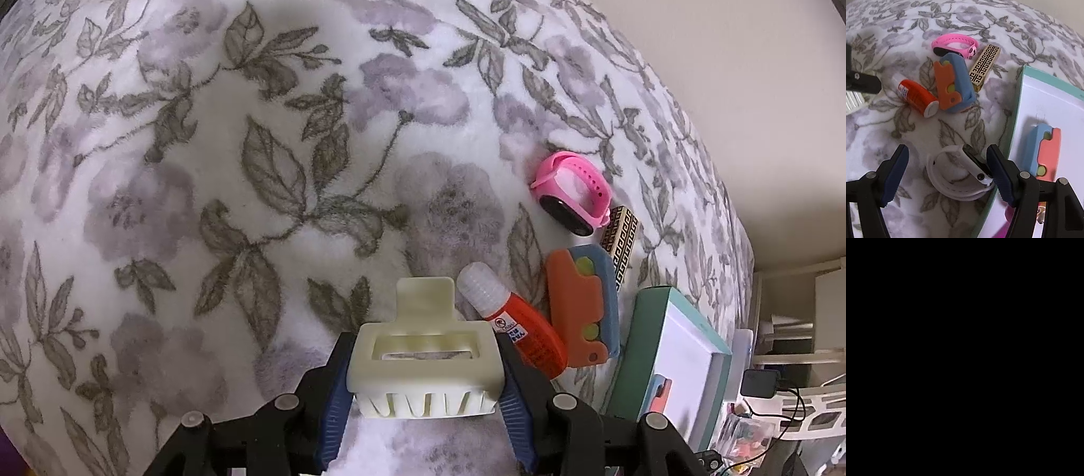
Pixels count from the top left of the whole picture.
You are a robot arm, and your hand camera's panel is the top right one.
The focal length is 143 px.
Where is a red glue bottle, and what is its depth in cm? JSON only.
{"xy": [918, 98], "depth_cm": 14.6}
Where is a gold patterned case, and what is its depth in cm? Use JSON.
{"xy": [985, 67], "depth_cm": 16.7}
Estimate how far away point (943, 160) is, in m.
0.137
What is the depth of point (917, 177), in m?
0.131
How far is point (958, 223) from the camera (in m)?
0.107
